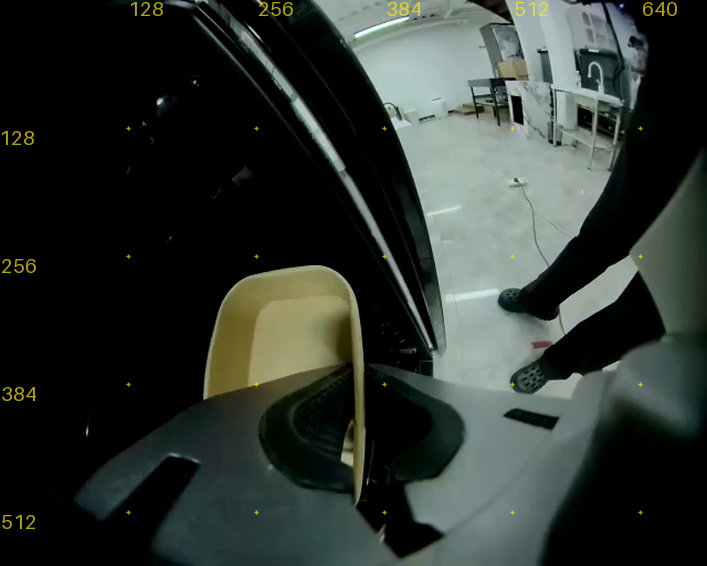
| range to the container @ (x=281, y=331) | 15 centimeters |
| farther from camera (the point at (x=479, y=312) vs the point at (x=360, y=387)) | the point at (x=479, y=312) |
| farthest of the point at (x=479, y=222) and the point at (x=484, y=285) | the point at (x=479, y=222) |
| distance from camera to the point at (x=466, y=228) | 105 centimeters |
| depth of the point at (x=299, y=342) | 14 centimeters |
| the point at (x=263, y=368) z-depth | 14 centimeters |
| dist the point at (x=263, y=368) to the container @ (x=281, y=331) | 4 centimeters |
